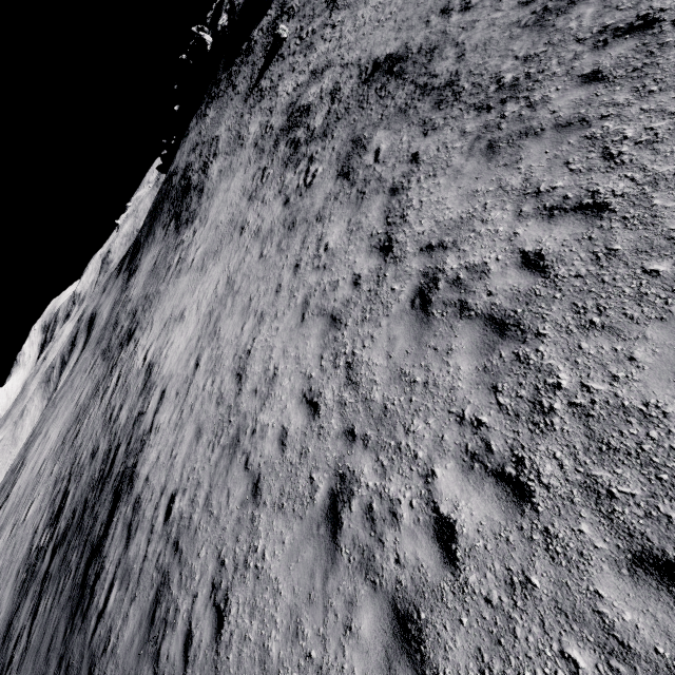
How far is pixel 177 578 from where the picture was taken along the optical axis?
765 cm

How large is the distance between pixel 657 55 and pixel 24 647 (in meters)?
25.5

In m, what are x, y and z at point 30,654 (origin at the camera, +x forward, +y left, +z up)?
(12.52, 11.41, -11.76)

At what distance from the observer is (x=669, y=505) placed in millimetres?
3010

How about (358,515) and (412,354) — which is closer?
(358,515)

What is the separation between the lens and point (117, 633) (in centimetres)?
845

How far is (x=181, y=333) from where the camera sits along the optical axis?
58.2 ft

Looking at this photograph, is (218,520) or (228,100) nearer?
(218,520)

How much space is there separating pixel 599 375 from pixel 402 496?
9.58 ft

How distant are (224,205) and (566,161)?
25.7 meters

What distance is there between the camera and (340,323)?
802 cm

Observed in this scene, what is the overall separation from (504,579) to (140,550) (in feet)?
33.2

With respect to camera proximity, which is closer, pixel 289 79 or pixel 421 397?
pixel 421 397

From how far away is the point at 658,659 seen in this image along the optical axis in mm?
2658

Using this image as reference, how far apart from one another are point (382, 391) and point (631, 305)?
3.63 meters

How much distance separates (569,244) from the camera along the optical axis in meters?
4.91

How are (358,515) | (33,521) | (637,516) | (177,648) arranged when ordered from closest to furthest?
(637,516) → (358,515) → (177,648) → (33,521)

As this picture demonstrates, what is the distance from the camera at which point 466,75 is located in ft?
31.7

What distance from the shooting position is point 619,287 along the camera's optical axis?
13.6 ft

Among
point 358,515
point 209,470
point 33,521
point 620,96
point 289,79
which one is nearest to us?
point 358,515

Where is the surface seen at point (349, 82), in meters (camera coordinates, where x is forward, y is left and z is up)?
(17.84, -0.64, 13.47)

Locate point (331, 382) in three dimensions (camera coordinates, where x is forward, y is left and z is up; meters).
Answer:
(7.17, 0.12, -0.95)

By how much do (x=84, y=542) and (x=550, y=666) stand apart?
1640 cm
